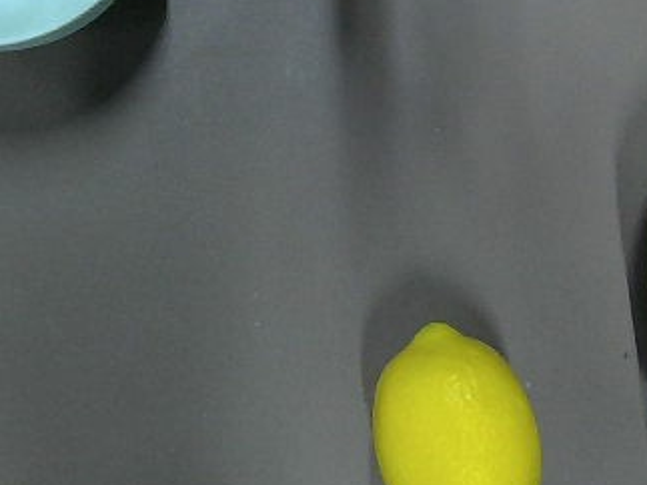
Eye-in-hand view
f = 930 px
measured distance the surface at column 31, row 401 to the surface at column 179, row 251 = 8.8 cm.
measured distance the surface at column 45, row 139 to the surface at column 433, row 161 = 17.4 cm.
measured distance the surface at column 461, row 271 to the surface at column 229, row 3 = 16.2 cm.
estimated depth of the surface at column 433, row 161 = 41.7 cm.
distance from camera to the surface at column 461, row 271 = 41.3 cm.
